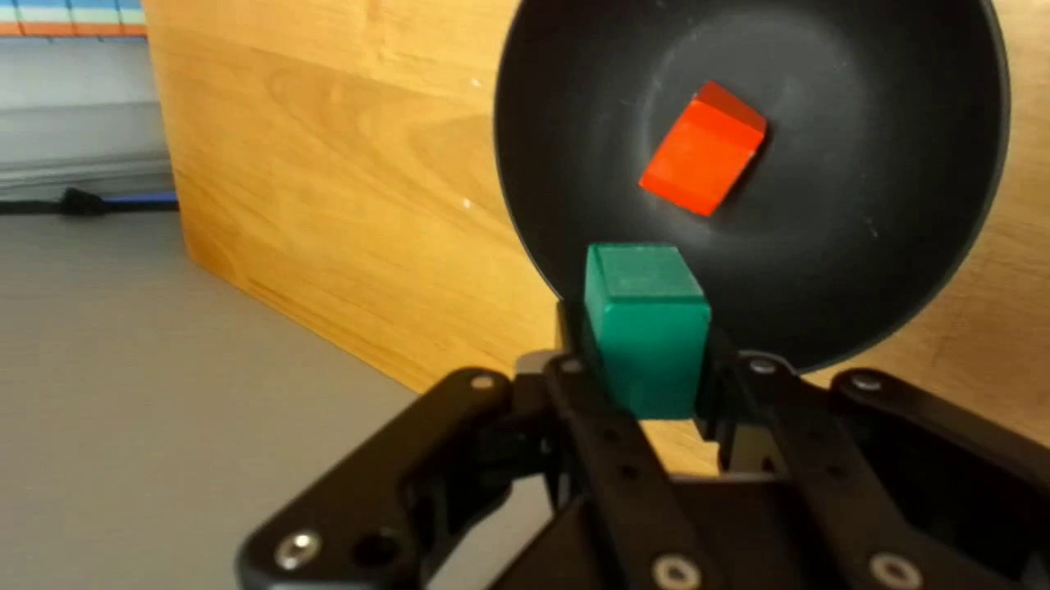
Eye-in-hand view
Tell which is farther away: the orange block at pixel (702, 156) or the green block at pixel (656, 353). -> The orange block
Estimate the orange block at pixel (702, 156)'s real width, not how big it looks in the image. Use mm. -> 49 mm
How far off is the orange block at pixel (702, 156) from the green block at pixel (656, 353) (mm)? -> 130 mm
